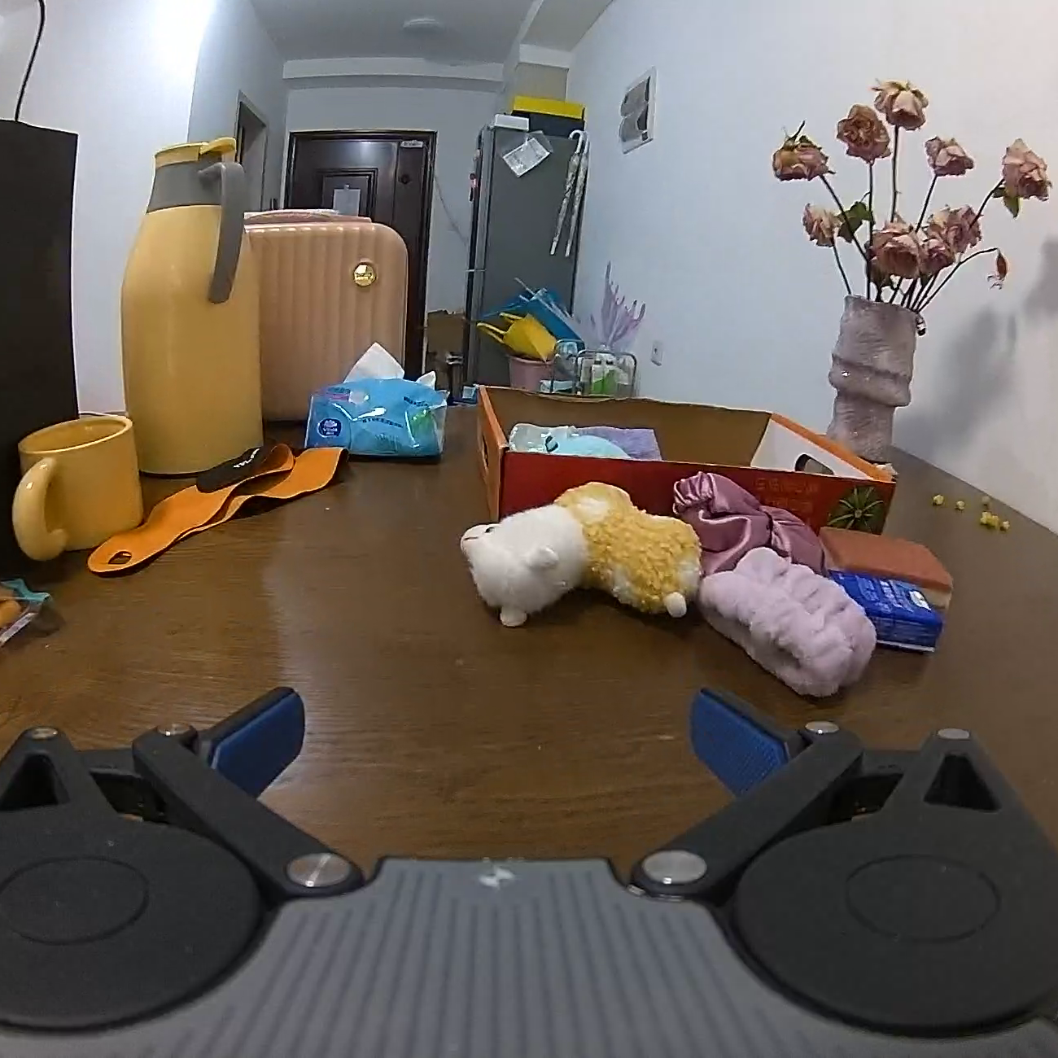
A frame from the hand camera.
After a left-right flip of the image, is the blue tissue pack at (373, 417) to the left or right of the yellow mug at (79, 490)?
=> left
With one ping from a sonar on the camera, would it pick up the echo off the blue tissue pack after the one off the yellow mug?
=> yes
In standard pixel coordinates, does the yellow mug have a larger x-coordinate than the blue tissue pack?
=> no
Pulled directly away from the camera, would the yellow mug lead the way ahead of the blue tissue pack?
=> no
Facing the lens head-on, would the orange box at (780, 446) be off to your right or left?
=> left
